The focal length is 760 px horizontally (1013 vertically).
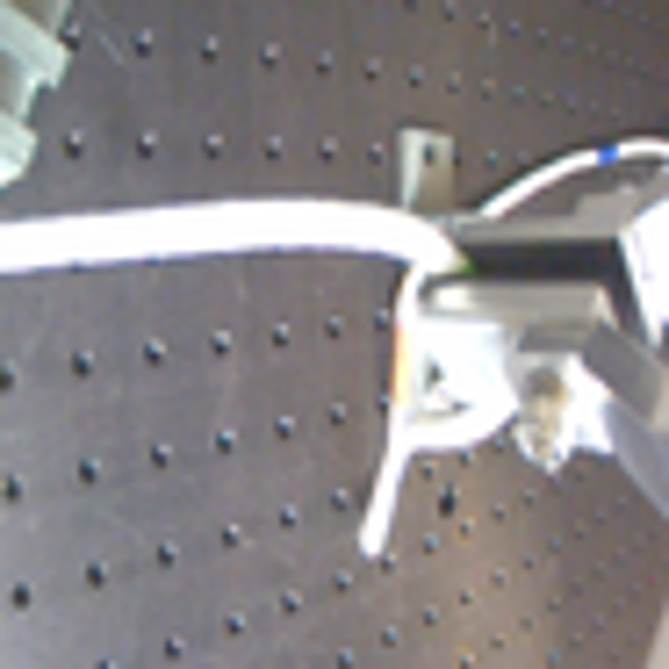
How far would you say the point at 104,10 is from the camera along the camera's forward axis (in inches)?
8.60

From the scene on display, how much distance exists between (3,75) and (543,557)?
0.304 meters

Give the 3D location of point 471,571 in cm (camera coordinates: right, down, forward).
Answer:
(6.3, 8.1, 33.6)

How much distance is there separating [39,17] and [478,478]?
0.771ft

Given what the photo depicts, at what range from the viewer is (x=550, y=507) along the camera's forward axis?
37.6 cm

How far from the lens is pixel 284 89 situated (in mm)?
264

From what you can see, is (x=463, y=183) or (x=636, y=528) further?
(x=636, y=528)

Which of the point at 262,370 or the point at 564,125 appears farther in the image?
the point at 564,125

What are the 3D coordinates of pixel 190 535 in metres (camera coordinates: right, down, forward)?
(-0.047, 0.050, 0.242)

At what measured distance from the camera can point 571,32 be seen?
0.387m

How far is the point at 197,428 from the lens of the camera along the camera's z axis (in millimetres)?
244

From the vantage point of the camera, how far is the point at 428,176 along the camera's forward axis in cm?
31.0

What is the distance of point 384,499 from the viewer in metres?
0.286

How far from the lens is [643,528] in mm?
449

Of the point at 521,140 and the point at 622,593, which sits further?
the point at 622,593

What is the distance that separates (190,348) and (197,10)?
0.085 metres

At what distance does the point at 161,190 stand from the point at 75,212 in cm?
3.0
